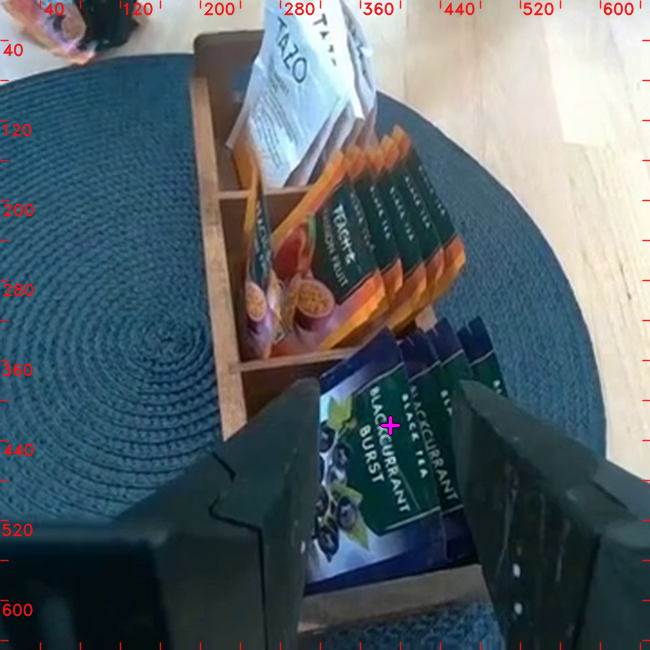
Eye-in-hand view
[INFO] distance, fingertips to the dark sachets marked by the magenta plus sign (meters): 0.06
